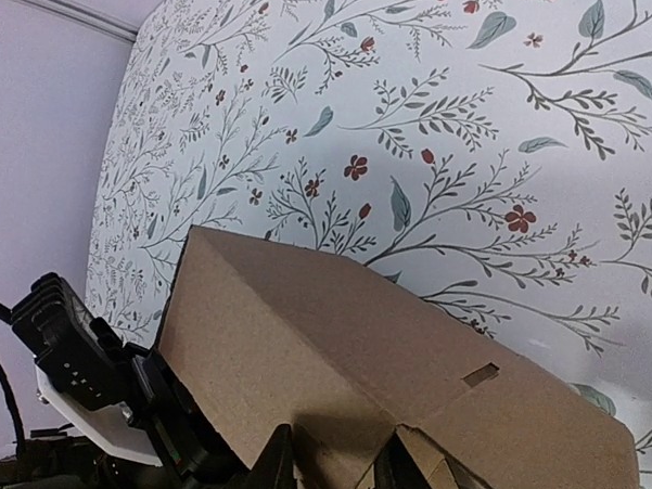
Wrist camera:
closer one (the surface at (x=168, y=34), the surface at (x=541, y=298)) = surface at (x=541, y=298)
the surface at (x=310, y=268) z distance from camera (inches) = 6.0
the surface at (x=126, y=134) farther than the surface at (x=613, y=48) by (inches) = 15.3
